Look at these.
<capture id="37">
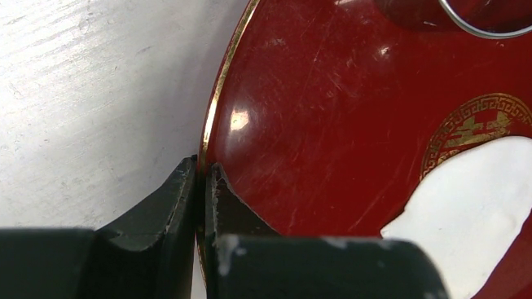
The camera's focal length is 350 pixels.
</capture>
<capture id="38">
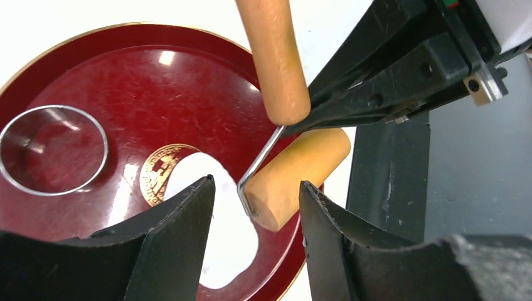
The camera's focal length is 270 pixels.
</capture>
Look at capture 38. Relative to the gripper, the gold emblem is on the left.
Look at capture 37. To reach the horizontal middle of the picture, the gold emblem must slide left.
